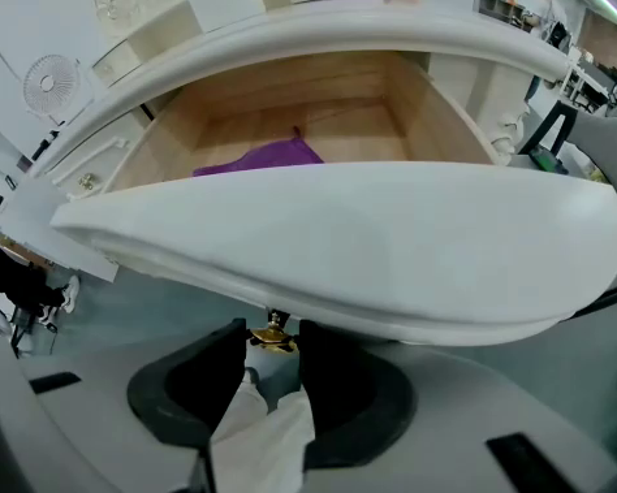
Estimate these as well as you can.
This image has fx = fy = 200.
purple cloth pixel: <255, 158>
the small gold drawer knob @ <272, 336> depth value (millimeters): 103
